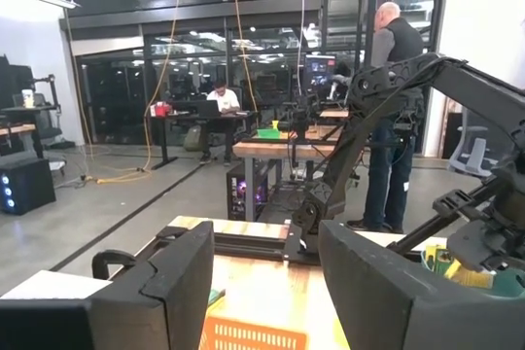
(1) To aim at the orange tray at (227, 333), must I shift up or down in what my camera sees?
Solution: Down.
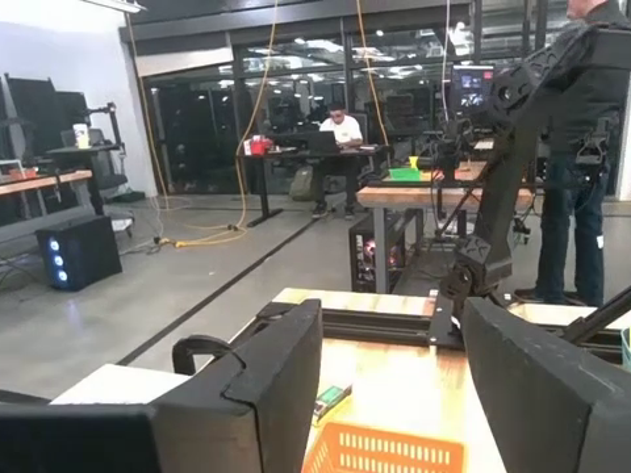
(2) To aim at the orange tray at (351, 447), must I shift up or down in what my camera sees?
Solution: Down.
